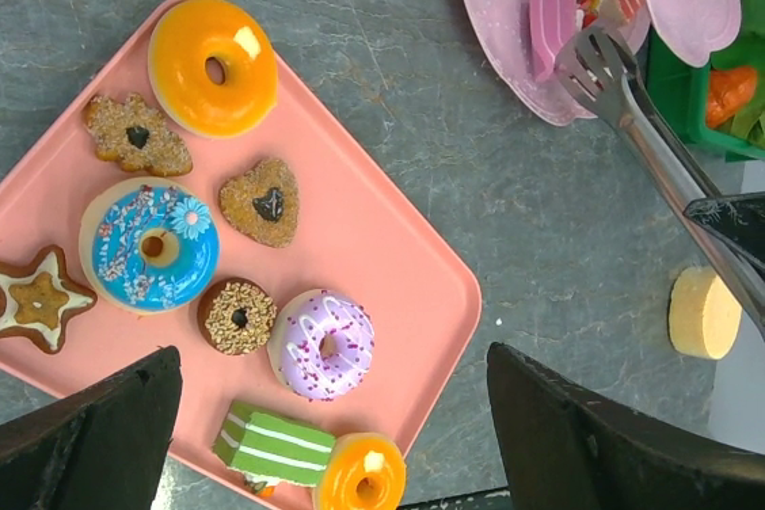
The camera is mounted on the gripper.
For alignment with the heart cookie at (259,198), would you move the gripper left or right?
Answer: left
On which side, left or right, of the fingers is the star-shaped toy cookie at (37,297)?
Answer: left
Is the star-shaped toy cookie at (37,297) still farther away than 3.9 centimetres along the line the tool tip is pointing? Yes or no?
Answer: Yes.
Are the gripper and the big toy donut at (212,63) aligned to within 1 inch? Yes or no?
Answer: No.
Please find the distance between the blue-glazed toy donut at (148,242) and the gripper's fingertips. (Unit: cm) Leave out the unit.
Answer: 16.6
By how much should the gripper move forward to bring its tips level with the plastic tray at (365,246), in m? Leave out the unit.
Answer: 0.181
